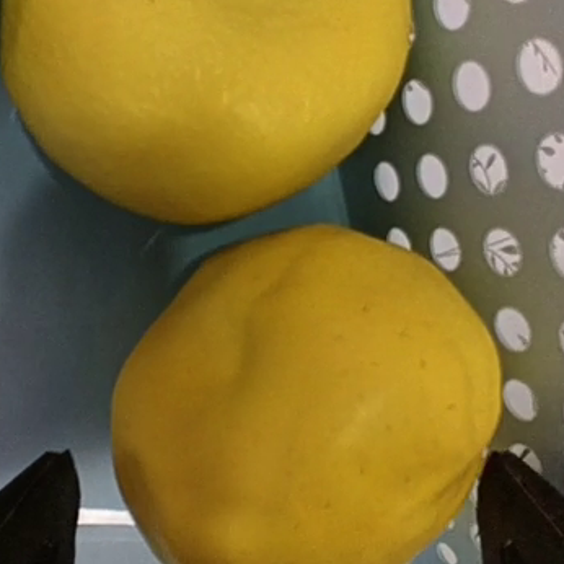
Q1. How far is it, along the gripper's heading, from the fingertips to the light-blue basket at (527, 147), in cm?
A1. 1.7 cm

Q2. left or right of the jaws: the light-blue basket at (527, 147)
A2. right

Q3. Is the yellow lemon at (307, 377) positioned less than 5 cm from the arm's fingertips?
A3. yes

